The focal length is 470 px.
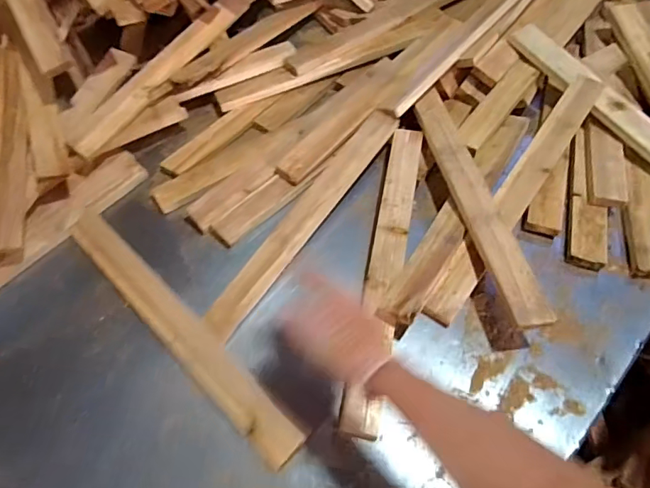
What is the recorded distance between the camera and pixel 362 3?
1037mm

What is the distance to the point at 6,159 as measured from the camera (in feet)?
2.48

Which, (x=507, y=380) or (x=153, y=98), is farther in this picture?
(x=153, y=98)

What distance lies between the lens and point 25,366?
26.07 inches

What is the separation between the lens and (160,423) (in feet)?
2.05

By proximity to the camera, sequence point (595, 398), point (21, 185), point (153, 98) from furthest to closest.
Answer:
point (153, 98) → point (21, 185) → point (595, 398)

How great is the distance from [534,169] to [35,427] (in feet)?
2.70

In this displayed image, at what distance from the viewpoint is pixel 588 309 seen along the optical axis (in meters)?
0.73

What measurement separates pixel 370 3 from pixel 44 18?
659 millimetres

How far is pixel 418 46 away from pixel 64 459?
913mm

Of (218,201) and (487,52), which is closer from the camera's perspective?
(218,201)

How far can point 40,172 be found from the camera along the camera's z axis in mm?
755

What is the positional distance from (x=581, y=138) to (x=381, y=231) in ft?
1.33

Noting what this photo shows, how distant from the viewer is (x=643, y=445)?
1.21 metres

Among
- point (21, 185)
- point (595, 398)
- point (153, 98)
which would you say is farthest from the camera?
point (153, 98)

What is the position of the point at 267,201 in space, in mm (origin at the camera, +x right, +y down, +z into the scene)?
(-98, -73, 792)

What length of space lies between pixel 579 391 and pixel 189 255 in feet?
1.95

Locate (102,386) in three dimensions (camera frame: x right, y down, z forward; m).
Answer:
(-0.310, 0.197, 0.651)

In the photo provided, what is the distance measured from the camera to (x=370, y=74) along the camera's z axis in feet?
3.08

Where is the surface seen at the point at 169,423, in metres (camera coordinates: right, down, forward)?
(-0.206, 0.236, 0.624)

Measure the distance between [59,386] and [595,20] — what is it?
124.9 cm

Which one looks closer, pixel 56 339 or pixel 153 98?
pixel 56 339

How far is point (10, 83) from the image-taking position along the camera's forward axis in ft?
2.65
